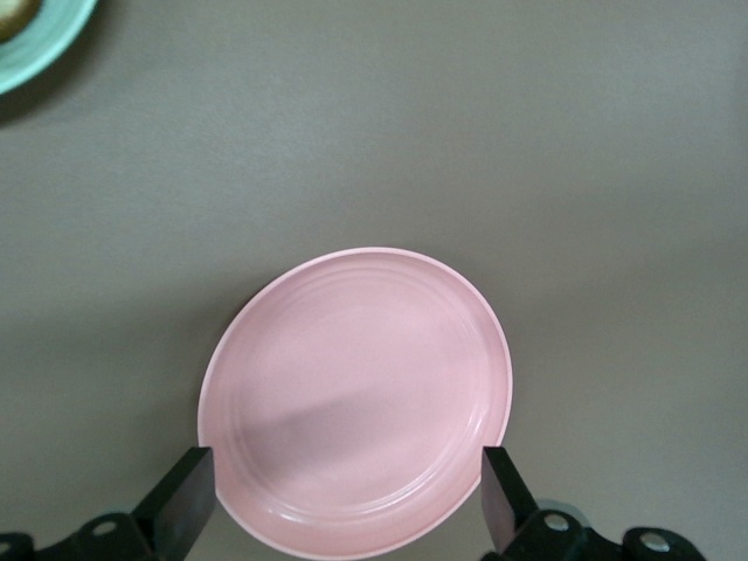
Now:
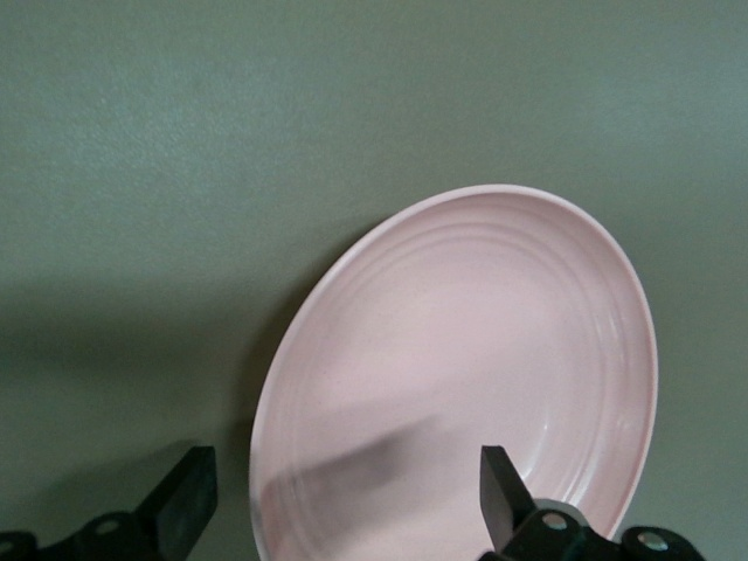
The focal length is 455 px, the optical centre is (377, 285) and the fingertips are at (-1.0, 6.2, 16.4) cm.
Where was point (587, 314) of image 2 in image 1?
[457, 324]
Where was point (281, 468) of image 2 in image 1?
[225, 430]
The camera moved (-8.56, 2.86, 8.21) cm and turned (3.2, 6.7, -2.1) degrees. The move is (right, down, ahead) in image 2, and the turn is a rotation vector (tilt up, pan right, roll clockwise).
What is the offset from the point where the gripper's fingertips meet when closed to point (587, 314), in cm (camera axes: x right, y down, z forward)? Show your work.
In image 1: (457, 324)
Lens distortion: small
Corrected for the turn = (457, 324) rotated by (-3.2, -6.7, 2.1) degrees = (401, 351)
Shift in x = 401 − 587 = -186 px
Pixels from centre = 401 − 377 = 24 px
Depth = (focal length × move right − pixels from centre × move ahead) / shift = (455 × (-8.56) − 24 × 8.21) / (-186) = (-3894.8 − 197.04) / (-186) = -4091.84 / (-186) = 22.0 cm
Right of the camera = (x − centre x) × depth / focal length = (587 − 377) × 22.0 / 455 = 10.2 cm
Down from the camera = (y − centre y) × depth / focal length = (314 − 285) × 22.0 / 455 = 1.4 cm
Offset = (right, down, depth) − fingertips = (10.2, 1.4, 22.0) − (-1.0, 6.2, 16.4) = (11.2, -4.8, 5.6) cm
If I closed now, would that point be between the fingertips? no
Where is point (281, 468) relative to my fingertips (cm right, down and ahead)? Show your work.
In image 1: (225, 430)
Lens distortion: small
Corrected for the turn = (225, 430) rotated by (-3.2, -6.7, 2.1) degrees = (153, 459)
Shift in x = 153 − 281 = -128 px
Pixels from centre = 153 − 377 = -224 px
Depth = (focal length × move right − pixels from centre × move ahead) / shift = (455 × (-8.56) − (-224) × 8.21) / (-128) = (-3894.8 − (-1839.04)) / (-128) = -2055.76 / (-128) = 16.1 cm
Right of the camera = (x − centre x) × depth / focal length = (281 − 377) × 16.1 / 455 = -3.4 cm
Down from the camera = (y − centre y) × depth / focal length = (468 − 285) × 16.1 / 455 = 6.5 cm
Offset = (right, down, depth) − fingertips = (-3.4, 6.5, 16.1) − (-1.0, 6.2, 16.4) = (-2.4, 0.3, -0.3) cm
If I closed now, would that point be between the fingertips? maybe
